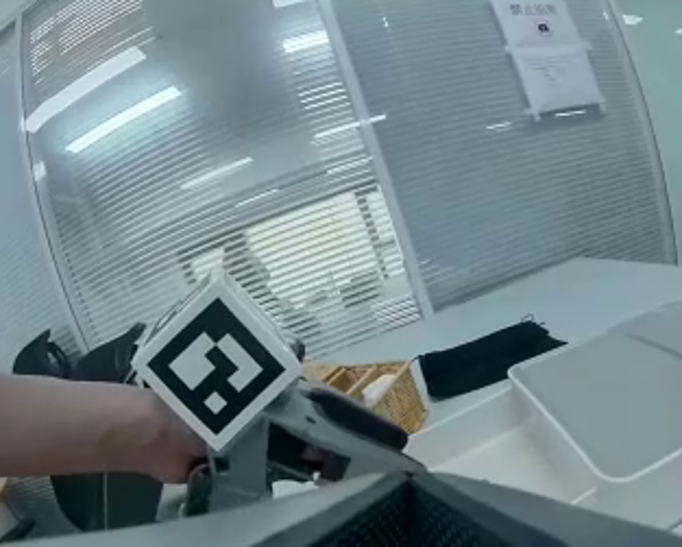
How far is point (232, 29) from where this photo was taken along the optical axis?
883mm

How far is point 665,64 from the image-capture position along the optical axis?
84.8 centimetres

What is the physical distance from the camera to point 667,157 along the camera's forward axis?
87.1cm

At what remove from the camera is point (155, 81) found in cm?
90.3

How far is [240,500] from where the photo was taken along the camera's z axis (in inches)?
6.38

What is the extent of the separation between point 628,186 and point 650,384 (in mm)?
1116

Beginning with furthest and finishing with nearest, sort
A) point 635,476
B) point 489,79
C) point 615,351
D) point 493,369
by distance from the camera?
point 489,79, point 493,369, point 615,351, point 635,476

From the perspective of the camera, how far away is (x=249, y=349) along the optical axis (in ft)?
0.536

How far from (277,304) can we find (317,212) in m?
0.279

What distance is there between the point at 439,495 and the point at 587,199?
1.175 m

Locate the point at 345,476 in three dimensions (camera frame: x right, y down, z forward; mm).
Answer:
(-2, 121, 178)

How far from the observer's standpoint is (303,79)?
893 millimetres

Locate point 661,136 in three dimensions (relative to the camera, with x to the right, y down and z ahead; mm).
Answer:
(1196, -582, 864)

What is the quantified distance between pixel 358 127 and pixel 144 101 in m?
0.644

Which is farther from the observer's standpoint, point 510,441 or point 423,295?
point 423,295

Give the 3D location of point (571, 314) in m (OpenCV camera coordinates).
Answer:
(0.447, 0.076, 0.538)

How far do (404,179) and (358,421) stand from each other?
2.556 ft

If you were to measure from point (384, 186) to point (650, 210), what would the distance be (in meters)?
1.018

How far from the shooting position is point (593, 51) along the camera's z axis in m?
0.848

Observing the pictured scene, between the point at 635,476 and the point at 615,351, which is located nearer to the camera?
the point at 635,476

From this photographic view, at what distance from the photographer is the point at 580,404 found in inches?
8.38

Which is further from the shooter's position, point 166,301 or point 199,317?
point 166,301

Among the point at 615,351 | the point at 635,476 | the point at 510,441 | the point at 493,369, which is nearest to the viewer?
the point at 635,476
